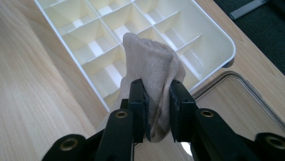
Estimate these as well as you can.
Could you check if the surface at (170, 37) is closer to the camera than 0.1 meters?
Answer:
No
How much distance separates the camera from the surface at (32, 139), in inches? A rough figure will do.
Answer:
8 inches
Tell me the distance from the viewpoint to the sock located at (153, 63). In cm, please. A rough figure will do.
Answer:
9 centimeters
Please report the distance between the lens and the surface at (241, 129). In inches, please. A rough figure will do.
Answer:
10 inches
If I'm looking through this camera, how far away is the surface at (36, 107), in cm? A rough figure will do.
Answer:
22 centimeters
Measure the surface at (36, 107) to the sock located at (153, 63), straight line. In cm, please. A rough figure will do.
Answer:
22 centimeters
